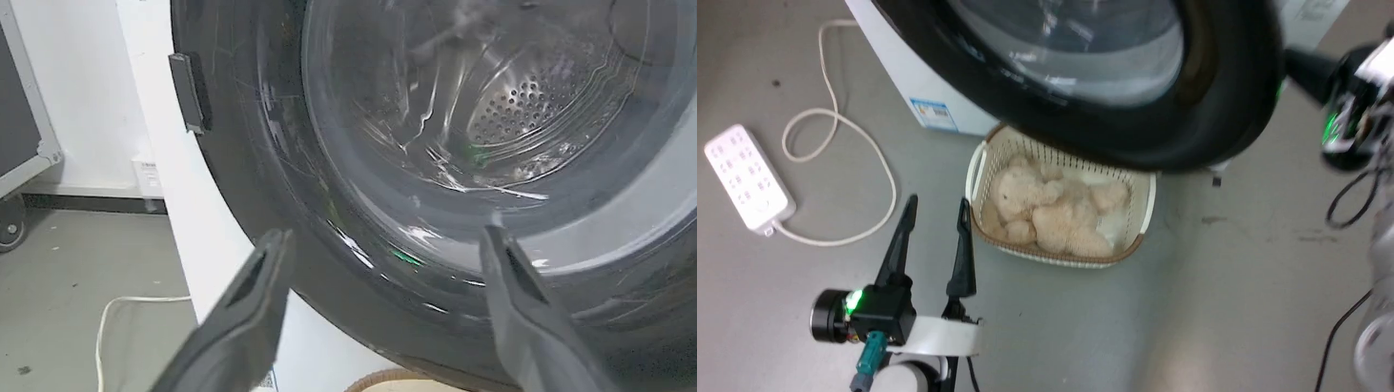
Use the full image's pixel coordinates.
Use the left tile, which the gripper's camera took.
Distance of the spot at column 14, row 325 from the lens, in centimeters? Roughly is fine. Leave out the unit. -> 88
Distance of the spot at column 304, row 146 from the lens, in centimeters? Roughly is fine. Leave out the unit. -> 41
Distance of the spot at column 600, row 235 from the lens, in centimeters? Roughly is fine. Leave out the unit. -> 40
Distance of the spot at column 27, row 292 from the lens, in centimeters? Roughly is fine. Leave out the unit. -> 97
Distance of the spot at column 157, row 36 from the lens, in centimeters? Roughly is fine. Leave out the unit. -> 39
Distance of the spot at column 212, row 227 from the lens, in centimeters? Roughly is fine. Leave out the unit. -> 47
